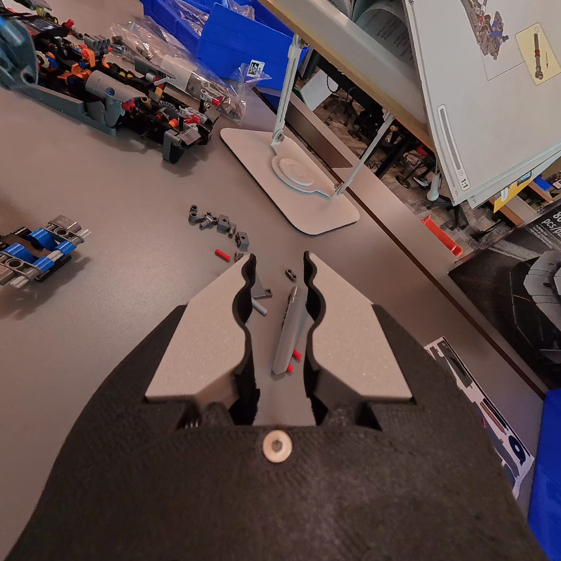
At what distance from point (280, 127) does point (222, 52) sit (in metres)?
0.206

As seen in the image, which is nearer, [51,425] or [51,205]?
[51,425]

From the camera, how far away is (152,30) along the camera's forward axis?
43.6cm

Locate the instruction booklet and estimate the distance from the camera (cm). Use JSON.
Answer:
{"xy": [491, 83], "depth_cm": 22.1}

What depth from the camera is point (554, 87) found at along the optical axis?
0.228 meters

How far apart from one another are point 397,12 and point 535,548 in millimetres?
318

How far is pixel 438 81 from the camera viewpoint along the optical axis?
205 millimetres

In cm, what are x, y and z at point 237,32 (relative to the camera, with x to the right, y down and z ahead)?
(-7.7, -44.2, 42.9)

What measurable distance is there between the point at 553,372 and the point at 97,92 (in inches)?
27.10

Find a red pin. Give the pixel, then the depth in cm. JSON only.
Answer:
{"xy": [222, 255], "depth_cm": 23.5}

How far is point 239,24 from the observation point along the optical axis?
0.419 m

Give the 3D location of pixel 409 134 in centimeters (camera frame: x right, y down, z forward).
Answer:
(89.0, -100.3, 165.8)

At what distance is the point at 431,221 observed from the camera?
2.028m

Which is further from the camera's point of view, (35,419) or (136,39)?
(136,39)

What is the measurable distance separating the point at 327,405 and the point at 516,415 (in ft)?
1.273

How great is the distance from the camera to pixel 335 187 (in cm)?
39.1

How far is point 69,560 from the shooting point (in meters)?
0.037

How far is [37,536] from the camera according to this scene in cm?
4.1

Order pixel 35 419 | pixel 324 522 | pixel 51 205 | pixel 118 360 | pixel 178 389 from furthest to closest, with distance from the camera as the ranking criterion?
pixel 51 205
pixel 118 360
pixel 35 419
pixel 178 389
pixel 324 522
